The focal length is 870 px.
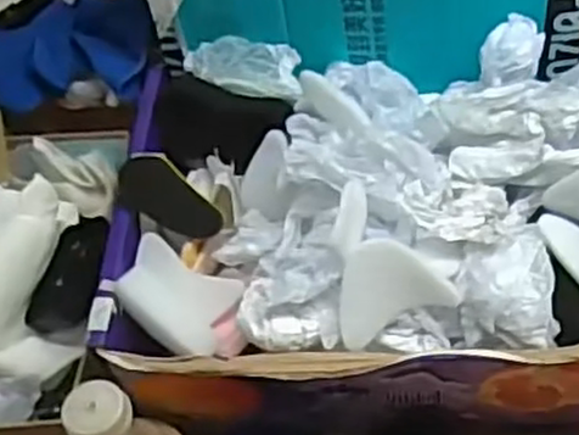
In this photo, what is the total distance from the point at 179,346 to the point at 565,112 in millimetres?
337

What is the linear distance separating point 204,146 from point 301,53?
11.9 centimetres

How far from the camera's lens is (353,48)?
755 mm

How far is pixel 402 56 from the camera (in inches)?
29.25

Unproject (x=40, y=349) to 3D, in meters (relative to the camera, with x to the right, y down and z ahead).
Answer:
(-0.188, 0.102, 0.692)

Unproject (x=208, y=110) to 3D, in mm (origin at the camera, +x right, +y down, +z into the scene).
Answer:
(-68, -93, 790)

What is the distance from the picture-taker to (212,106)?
78.8 centimetres

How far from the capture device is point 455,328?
2.067ft

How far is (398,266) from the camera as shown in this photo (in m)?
0.608

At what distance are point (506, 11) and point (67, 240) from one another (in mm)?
414

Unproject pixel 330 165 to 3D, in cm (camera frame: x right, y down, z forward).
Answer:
(3.1, -3.7, 63.9)

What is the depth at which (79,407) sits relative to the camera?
55.6 cm

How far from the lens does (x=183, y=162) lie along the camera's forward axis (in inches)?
31.68

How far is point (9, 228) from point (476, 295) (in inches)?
13.98

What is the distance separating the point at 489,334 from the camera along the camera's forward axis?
1.972 ft

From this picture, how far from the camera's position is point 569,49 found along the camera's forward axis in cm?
73.9
